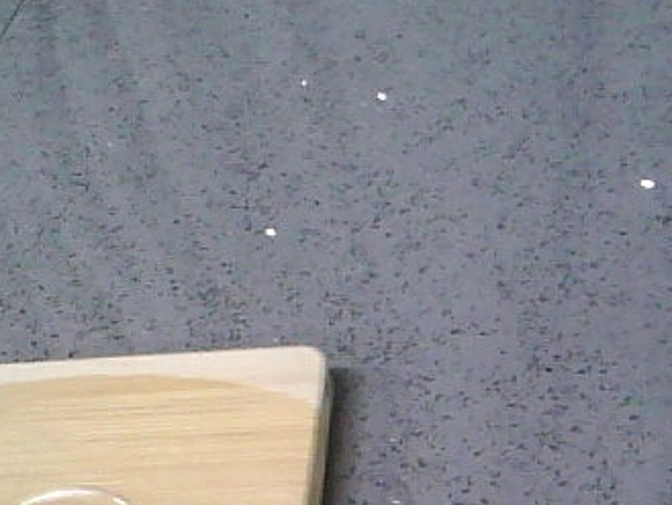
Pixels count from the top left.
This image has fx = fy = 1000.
Is the spot at column 538, row 31 at less than 70 cm from the camera? Yes or no?

yes

Is the spot at column 507, row 272 at less than 20 cm from the camera? Yes or no?

no

Is the spot at column 624, row 383 at less than 60 cm from the camera? Yes or no?

yes

Is the spot at column 517, row 479 at less than 20 cm from the camera? Yes or no?

no

Is the spot at column 33, row 107 at less than 30 cm from the camera? Yes or no?

no

Is the spot at column 444, row 303 at less than 50 cm from the camera? Yes or no?

yes

Looking at this photo, what's the depth of the spot at column 164, row 78? (Unit: cm)

Along the camera's viewing axis, the spot at column 164, row 78 is 51.9 cm out.

Can you measure the spot at column 507, row 272 to the spot at column 517, row 479? (Unit: cm)

As the crow flies, the spot at column 507, row 272 to the spot at column 517, row 479 is 9.3 cm.

